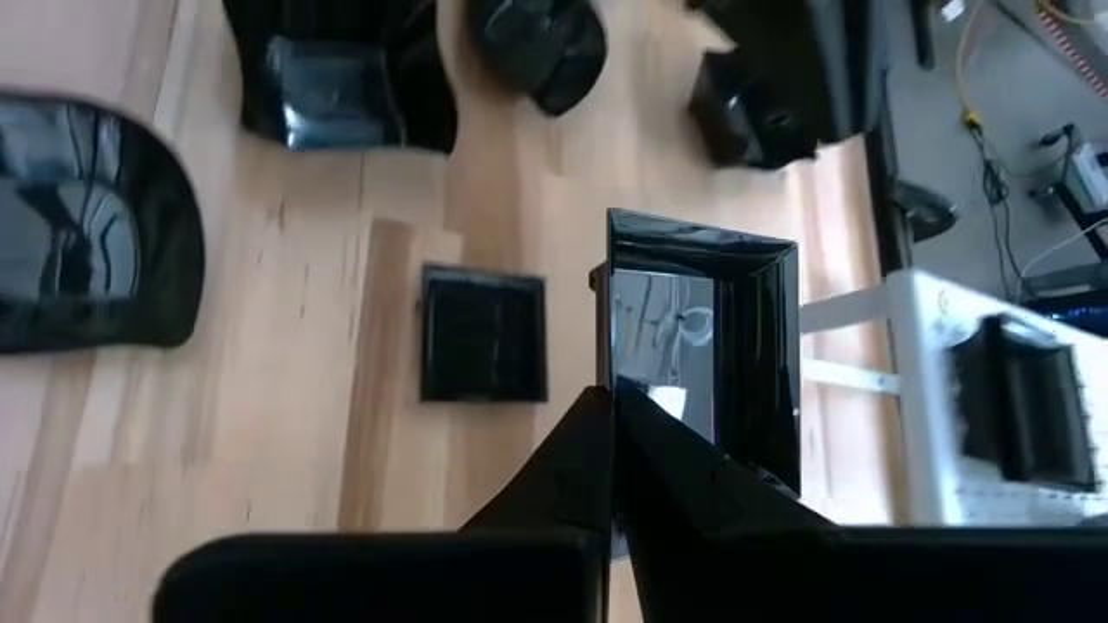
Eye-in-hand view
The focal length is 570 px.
Q: Would a 8.1 cm slot accommodate the smaller square plate widthwise? (yes/no)
A: yes
